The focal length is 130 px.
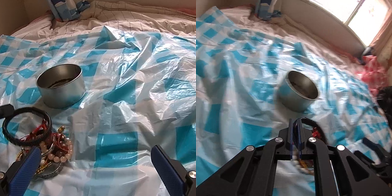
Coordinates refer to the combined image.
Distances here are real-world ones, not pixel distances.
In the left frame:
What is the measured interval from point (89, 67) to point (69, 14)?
72.0 cm

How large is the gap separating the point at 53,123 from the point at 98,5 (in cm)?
99.8

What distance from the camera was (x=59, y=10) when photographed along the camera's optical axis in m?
0.79

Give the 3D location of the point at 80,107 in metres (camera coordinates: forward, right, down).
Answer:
(0.243, -0.033, 0.018)

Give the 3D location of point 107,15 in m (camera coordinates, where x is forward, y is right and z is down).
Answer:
(0.816, 0.067, -0.584)

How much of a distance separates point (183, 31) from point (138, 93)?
0.58 m

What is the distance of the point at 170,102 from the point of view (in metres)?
0.19

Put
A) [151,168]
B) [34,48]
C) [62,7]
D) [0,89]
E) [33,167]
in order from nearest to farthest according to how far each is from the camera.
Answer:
[33,167] < [151,168] < [0,89] < [34,48] < [62,7]

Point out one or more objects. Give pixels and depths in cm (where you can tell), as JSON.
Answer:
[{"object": "black braided bracelet", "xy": [25, 129]}, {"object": "bed", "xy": [138, 18]}, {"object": "blue-and-white checked plastic sheet", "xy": [159, 99], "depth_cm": 19.7}, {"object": "silver tin", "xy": [62, 92], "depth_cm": 23.5}]

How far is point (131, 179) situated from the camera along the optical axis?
119 mm

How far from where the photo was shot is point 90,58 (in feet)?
1.27

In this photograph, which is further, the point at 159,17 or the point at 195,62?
the point at 159,17

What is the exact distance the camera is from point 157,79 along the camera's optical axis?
0.23 meters

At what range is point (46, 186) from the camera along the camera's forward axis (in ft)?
0.42

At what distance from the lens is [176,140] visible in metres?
0.15

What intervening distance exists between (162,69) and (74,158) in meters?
0.23

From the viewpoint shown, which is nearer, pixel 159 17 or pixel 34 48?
pixel 34 48

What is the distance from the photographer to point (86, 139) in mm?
184
